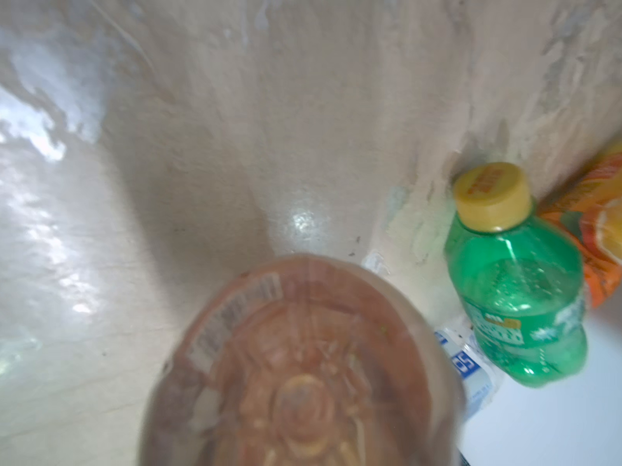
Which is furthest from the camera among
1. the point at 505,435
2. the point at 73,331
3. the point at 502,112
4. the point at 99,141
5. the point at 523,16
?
the point at 505,435

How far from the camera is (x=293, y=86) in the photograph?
0.080m

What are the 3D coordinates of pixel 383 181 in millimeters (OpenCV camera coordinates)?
(33, -22, 119)

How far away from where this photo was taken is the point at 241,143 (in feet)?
0.266

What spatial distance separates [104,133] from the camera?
0.064 meters

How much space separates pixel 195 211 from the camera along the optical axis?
0.085m

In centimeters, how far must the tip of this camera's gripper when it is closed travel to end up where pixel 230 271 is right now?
4.6

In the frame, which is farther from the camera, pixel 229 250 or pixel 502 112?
pixel 502 112

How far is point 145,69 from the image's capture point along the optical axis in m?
0.062

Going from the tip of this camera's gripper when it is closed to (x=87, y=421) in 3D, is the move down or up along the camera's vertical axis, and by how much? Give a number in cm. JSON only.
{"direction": "down", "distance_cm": 2.4}

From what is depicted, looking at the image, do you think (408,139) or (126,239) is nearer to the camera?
(126,239)

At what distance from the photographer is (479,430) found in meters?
0.315

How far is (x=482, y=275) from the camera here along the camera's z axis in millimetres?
141

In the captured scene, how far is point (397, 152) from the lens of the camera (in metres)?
0.114

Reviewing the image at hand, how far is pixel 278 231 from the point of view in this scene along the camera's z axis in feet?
0.343

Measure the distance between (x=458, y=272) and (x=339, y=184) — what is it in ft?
0.314

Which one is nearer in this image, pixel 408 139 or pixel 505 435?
pixel 408 139

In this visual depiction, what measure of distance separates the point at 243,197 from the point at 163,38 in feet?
0.149

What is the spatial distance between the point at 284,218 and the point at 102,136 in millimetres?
59

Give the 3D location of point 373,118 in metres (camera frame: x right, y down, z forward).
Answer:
(0.024, -0.041, 0.099)

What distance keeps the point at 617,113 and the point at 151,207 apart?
0.319 meters

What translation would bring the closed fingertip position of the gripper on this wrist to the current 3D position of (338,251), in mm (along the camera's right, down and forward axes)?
(15, -40, 32)

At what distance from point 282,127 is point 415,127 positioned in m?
0.062

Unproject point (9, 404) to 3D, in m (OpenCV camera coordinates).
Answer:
(-0.102, 0.054, 0.088)

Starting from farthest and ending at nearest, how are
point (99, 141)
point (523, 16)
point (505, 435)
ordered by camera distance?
1. point (505, 435)
2. point (523, 16)
3. point (99, 141)

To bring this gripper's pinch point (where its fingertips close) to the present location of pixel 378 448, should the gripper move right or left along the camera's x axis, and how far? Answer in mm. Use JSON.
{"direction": "right", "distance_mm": 19}

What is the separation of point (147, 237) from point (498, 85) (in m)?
0.162
